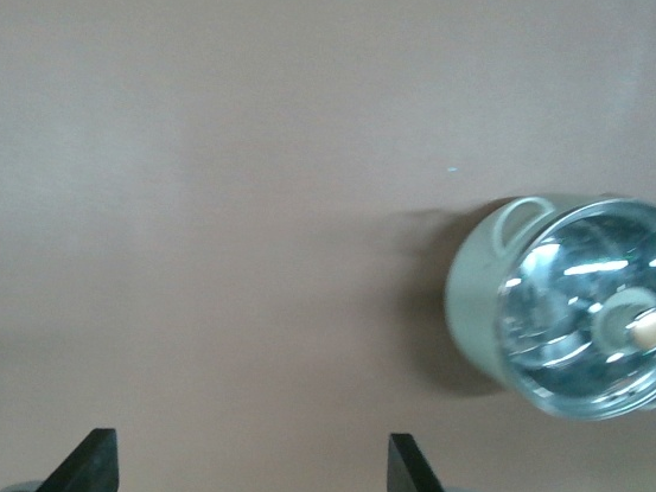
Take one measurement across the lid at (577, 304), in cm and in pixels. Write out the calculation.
Actual span ≈ 22.6 cm
Edges: (577, 209), (577, 416)
Span in the image = 416 - 209 = 207 px
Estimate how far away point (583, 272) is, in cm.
56.6
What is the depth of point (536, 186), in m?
0.59
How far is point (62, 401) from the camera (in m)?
0.59
